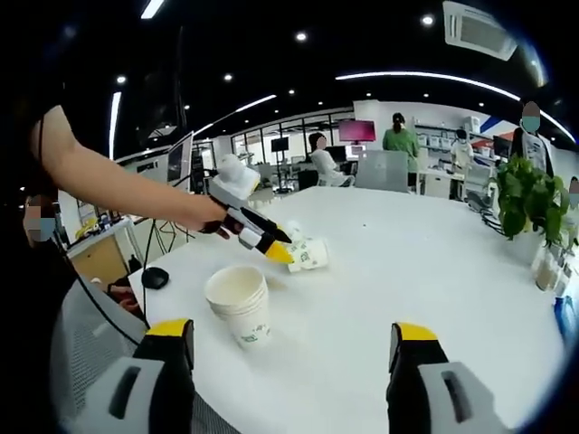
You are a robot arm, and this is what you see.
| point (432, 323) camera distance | 0.2 m |
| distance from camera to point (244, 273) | 0.2 m |
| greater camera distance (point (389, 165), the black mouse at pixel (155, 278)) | point (389, 165) |
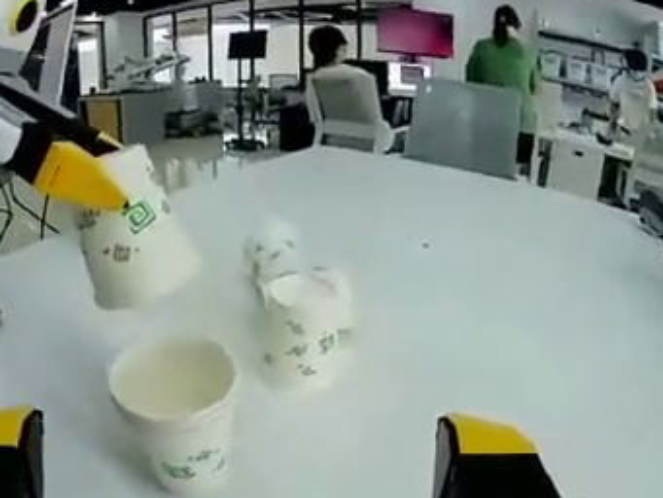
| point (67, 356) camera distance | 0.3 m |
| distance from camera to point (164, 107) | 4.7 m |
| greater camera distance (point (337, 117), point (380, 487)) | point (337, 117) |
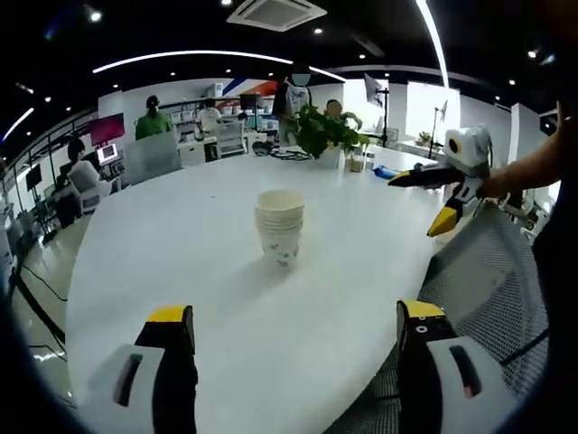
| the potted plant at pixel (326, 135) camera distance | 0.8 m |
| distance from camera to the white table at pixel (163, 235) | 0.4 m |
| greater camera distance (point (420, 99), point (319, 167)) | point (420, 99) |
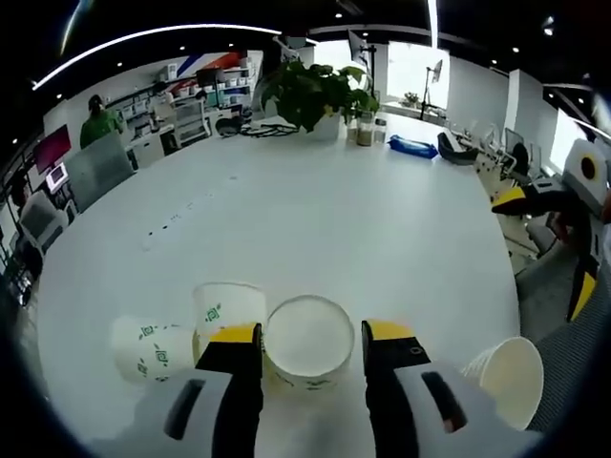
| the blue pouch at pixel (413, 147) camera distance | 0.6 m |
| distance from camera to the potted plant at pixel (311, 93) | 0.5 m |
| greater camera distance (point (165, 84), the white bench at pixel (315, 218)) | point (165, 84) |
